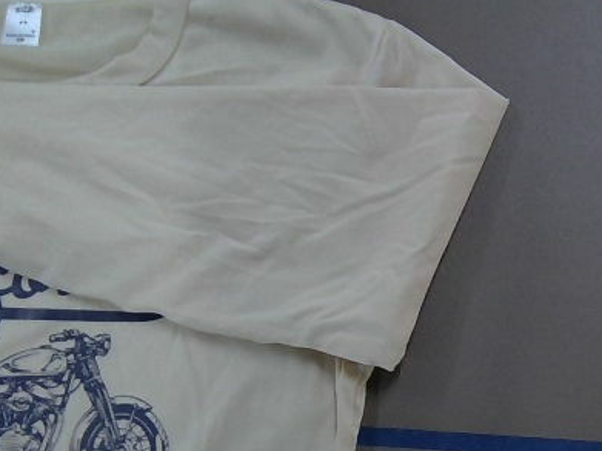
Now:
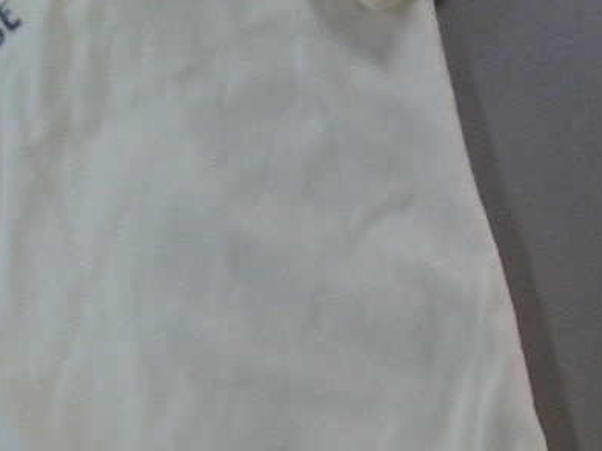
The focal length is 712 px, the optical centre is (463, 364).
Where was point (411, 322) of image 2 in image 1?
out of view
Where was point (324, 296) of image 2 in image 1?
out of view
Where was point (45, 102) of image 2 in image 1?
out of view
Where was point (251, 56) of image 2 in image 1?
out of view
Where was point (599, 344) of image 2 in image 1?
out of view
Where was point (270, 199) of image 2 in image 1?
out of view
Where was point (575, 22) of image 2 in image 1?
out of view
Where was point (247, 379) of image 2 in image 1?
out of view
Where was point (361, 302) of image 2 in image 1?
out of view
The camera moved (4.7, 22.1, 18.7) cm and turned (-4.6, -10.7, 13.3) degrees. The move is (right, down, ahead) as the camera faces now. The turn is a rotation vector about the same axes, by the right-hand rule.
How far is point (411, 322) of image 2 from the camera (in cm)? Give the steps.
In image 1: out of view, so can't triangulate
Depth ≈ 18.6 cm
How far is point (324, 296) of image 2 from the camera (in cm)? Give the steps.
In image 1: out of view, so can't triangulate
Depth ≈ 19.1 cm
